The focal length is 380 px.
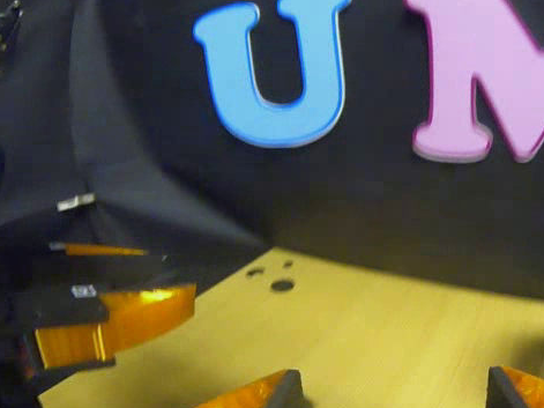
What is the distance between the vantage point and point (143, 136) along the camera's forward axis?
37.32 inches

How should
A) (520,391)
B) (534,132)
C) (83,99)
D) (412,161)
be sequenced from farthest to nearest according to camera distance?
(83,99), (412,161), (534,132), (520,391)

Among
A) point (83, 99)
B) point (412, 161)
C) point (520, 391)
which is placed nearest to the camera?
point (520, 391)

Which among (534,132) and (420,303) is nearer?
(534,132)

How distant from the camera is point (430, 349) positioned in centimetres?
50.7

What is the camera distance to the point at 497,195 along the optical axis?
47.3 centimetres

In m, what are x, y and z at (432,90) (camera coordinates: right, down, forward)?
(0.217, -0.187, 0.466)

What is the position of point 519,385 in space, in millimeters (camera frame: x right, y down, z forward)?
(82, 74, 94)

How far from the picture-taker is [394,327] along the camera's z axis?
1.916ft

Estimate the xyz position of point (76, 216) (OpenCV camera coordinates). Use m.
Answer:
(-0.585, 0.033, 0.983)

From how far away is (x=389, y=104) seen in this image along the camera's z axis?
519 millimetres

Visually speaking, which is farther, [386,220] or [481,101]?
[386,220]

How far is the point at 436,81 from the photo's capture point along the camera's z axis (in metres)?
0.46

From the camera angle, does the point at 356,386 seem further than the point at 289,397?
Yes

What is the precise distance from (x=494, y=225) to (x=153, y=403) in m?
0.65

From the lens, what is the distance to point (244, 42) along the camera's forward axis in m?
0.64

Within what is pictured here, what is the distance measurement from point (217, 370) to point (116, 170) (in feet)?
2.15

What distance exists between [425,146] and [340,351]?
1.315ft

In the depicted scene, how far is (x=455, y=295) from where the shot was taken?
24.36 inches

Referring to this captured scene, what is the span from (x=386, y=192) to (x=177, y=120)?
0.54 meters

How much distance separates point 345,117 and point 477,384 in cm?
51.5

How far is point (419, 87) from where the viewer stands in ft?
1.56

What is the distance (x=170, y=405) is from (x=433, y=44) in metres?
0.73
